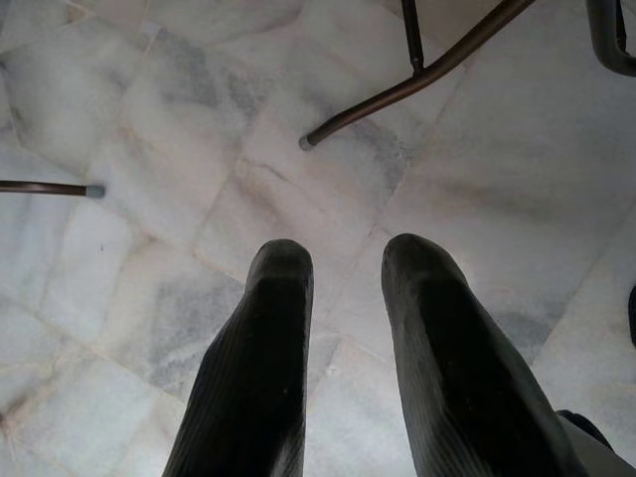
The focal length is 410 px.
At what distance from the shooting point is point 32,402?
0.763m

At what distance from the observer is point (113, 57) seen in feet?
2.594

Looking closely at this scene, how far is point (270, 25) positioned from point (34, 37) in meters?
0.537

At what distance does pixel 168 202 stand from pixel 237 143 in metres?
0.163

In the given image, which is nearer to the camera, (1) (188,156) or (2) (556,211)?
(2) (556,211)

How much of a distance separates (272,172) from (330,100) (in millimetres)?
154

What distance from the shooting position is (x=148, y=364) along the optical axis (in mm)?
721

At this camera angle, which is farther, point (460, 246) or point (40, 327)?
point (40, 327)

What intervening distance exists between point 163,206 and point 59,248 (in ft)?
0.767

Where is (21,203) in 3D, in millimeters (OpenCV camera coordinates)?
(-591, -67, 798)

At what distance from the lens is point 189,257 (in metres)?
0.712

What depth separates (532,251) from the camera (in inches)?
24.19

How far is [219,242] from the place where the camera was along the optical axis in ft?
2.306

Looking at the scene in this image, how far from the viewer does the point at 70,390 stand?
749 millimetres

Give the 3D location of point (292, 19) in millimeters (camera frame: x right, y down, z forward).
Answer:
(-46, -378, 699)

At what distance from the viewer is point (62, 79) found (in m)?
0.823

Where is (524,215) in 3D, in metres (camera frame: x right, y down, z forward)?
(0.316, -0.034, 0.619)

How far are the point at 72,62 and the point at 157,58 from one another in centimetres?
21.1

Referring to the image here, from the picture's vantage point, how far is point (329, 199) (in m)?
0.673

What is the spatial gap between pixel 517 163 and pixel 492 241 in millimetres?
128
